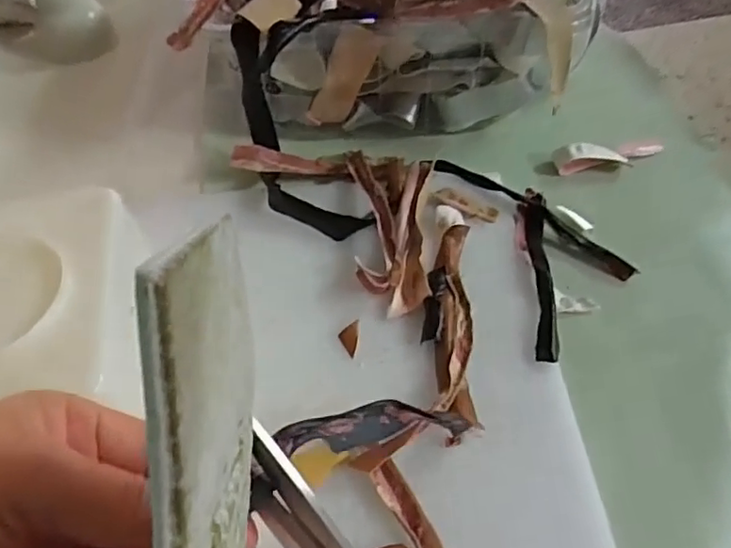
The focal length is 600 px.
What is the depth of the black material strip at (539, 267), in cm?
36.7
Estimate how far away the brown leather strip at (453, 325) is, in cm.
34.6
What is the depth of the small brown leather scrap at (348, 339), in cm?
34.4
